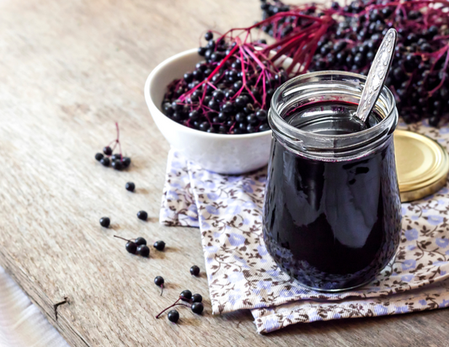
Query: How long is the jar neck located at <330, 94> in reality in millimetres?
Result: About 67 mm
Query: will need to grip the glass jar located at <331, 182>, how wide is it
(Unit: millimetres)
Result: About 70 mm
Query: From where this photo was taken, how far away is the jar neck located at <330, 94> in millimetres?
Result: About 454 mm
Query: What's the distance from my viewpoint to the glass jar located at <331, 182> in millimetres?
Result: About 421 mm
